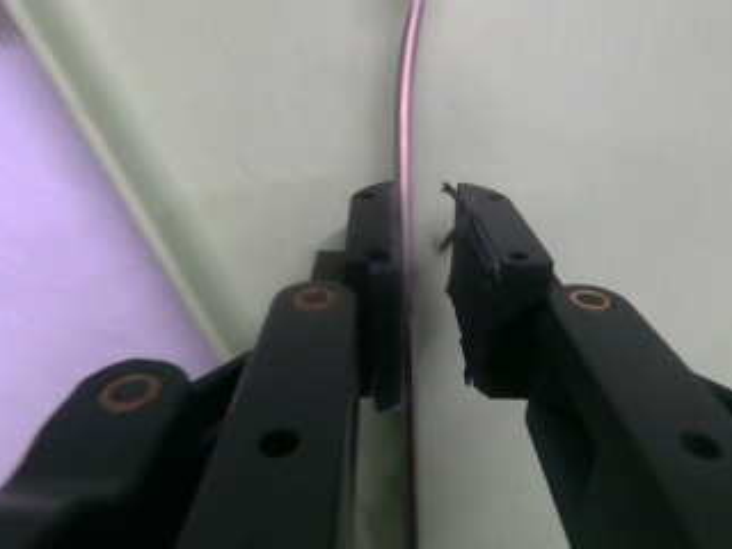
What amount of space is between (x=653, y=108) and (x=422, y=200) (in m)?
0.068

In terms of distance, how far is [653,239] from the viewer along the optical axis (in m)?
0.126

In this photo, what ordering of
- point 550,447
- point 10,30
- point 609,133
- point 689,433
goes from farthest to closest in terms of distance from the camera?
point 609,133 → point 10,30 → point 550,447 → point 689,433

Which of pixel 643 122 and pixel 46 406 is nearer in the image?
pixel 46 406

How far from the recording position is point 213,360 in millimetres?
111

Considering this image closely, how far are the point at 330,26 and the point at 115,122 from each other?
5.0cm

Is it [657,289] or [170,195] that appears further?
[657,289]

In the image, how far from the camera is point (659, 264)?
0.415ft

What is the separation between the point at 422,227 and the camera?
11.5 centimetres

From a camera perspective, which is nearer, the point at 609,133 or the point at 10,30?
the point at 10,30

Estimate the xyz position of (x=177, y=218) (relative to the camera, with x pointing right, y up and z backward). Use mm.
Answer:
(-39, 12, -104)

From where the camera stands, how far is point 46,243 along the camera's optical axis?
104 mm

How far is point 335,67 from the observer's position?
0.111 metres

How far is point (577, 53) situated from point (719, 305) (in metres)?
0.078

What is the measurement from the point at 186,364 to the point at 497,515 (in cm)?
8.2

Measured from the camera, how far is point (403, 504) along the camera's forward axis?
116 millimetres

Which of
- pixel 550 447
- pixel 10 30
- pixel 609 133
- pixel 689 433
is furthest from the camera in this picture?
pixel 609 133

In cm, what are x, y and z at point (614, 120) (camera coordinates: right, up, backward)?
(6.4, 4.0, -12.3)

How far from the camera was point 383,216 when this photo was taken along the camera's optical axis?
0.090 metres

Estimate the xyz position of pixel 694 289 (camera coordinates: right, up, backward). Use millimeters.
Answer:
(88, -4, -129)

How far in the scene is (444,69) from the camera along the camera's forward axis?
0.115 metres

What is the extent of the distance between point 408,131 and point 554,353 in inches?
2.58

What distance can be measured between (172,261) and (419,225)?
2.12 inches
